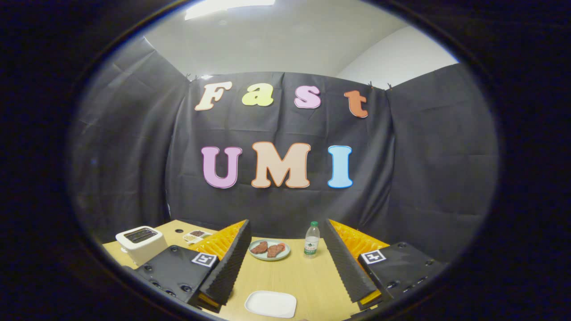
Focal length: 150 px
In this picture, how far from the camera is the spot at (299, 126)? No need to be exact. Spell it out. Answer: eighty-six centimetres
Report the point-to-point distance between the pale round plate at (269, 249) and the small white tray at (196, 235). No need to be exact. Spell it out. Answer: forty-two centimetres
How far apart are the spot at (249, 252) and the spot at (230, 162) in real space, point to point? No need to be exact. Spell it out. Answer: fifty-nine centimetres
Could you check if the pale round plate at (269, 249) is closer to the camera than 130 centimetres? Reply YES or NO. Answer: YES
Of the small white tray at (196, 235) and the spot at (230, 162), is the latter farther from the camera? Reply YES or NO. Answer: YES
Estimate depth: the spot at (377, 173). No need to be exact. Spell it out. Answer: eighty-two centimetres
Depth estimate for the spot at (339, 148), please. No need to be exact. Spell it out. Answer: eighty-four centimetres
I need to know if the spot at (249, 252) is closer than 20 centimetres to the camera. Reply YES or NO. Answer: NO
